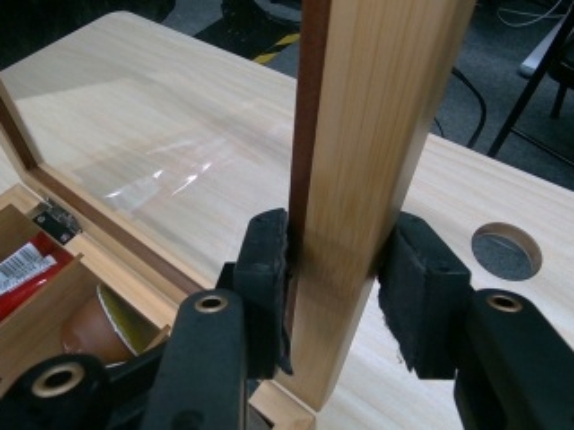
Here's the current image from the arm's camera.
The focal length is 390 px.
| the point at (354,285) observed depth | 3.6 in |
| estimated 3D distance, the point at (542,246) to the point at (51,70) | 20.7 in |
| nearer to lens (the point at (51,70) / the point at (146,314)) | The point at (146,314) |
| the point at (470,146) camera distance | 46.6 in |
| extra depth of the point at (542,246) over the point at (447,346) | 8.2 in |
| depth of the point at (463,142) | 47.4 in |
